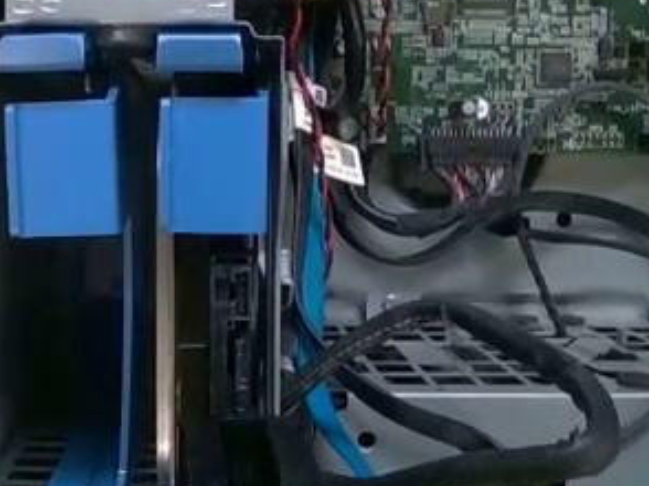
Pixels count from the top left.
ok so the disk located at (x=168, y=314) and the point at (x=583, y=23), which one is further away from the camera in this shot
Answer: I think the point at (x=583, y=23).
